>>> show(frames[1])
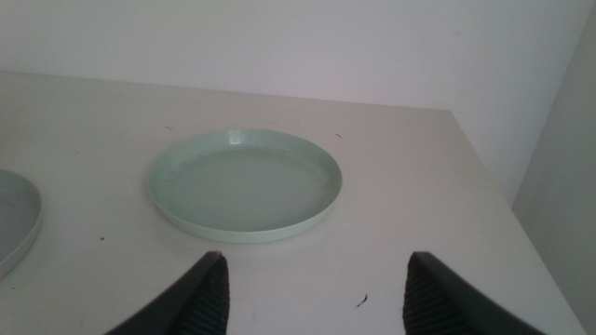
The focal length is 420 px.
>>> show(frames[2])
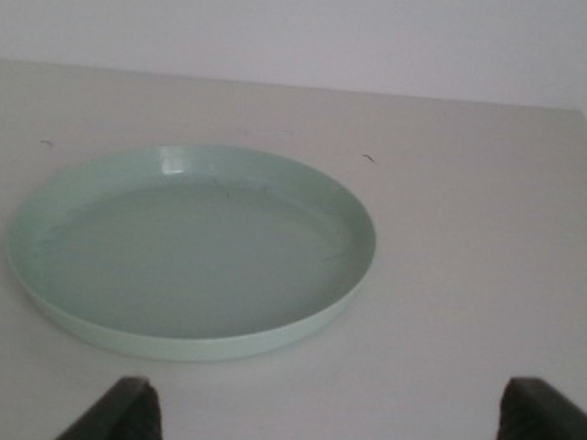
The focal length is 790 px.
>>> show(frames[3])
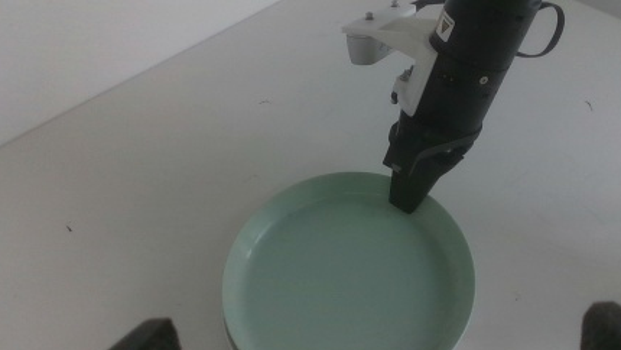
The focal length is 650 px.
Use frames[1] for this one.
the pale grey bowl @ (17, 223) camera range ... 0.348 metres
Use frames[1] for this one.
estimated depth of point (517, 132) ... 0.637 metres
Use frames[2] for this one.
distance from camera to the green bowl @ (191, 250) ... 0.417 metres
